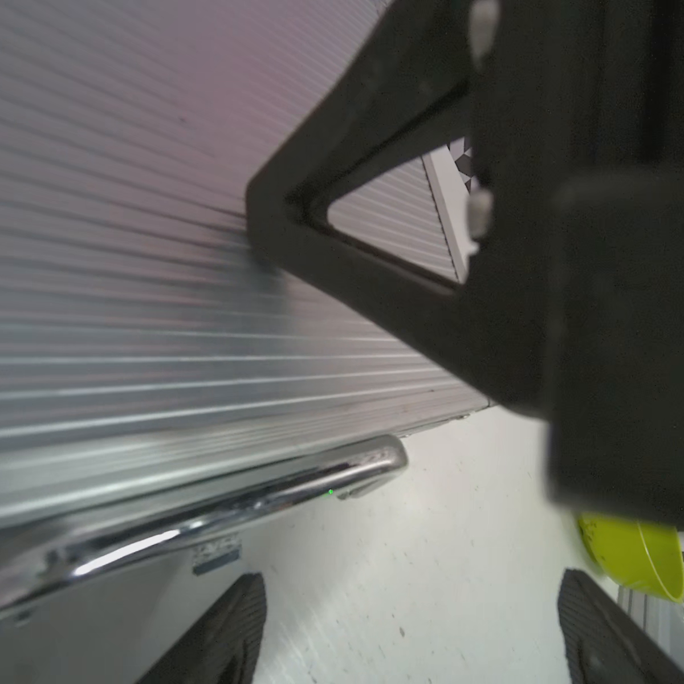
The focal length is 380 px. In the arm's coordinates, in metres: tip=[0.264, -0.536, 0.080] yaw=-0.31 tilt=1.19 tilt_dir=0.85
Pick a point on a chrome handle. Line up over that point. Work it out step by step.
Chrome handle: pixel (180, 520)
Where the gripper would land: (379, 570)
Error right in the picture ≈ -0.049 m
Error up in the picture ≈ 0.005 m
Picture right, in the arm's axes = (cos(yaw), sin(yaw)) = (cos(-0.31), sin(-0.31)) = (0.952, -0.305)
Picture up, in the arm's axes = (-sin(yaw), cos(yaw)) = (0.305, 0.952)
Move = error right · picture right + error up · picture up = -0.049 · (0.952, -0.305) + 0.005 · (0.305, 0.952) = (-0.045, 0.020) m
New position = tip + move = (0.264, -0.536) + (-0.045, 0.020) = (0.219, -0.516) m
Distance to move = √((-0.045)² + 0.020²) = 0.049 m
Already lined up (within 0.02 m)? 0.049 ≥ 0.02, so no
